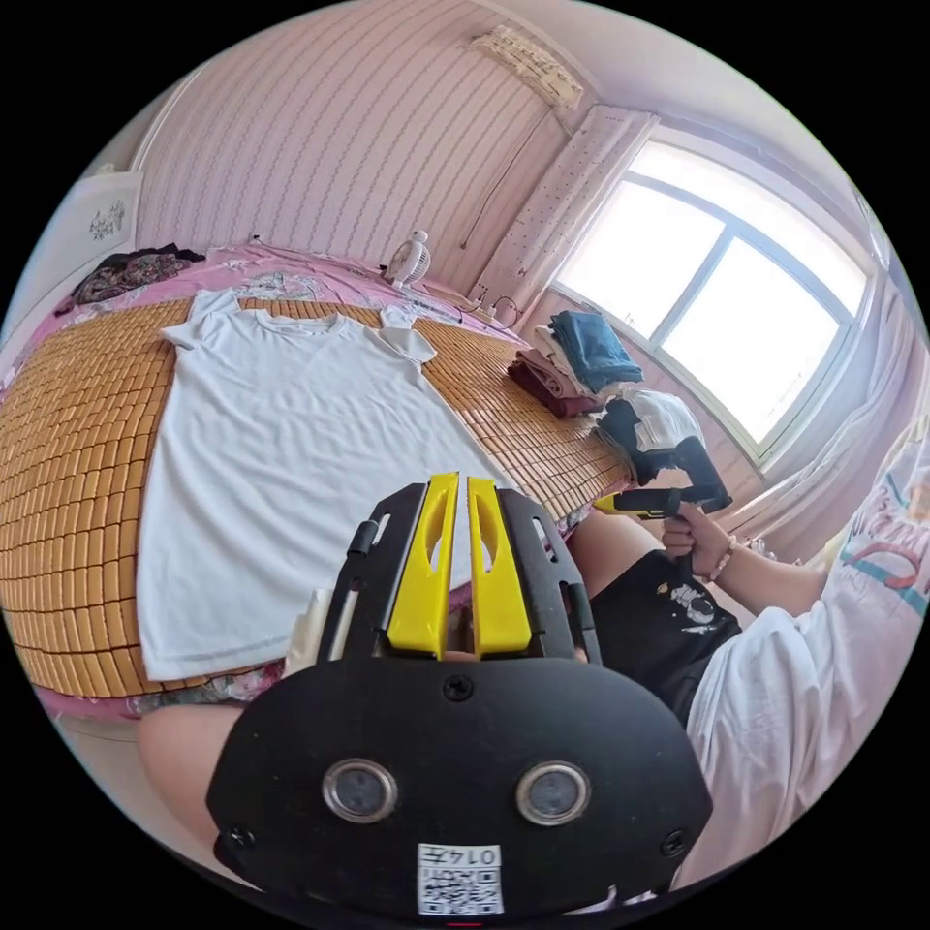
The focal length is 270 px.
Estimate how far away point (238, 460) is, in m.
0.287
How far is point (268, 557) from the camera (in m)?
0.239
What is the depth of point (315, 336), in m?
0.584
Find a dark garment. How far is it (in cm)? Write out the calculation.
Location: (521, 373)
Opposite edges: (508, 372), (584, 413)
Apparent size = √((584 - 508)² + (413 - 372)²) = 86 px
Real size ≈ 32.9 cm
Distance from the camera = focal length · real size / apparent size = 270 · 32.9 / 86 = 103.3 cm
